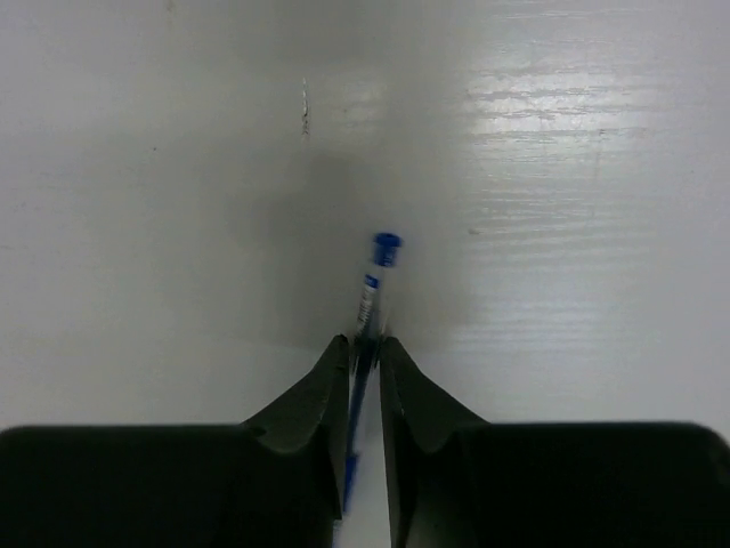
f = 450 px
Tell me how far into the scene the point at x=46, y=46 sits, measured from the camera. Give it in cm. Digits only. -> 12.0
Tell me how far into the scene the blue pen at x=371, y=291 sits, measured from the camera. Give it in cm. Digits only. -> 14.1
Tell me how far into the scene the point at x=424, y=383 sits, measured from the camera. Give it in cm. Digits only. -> 10.1
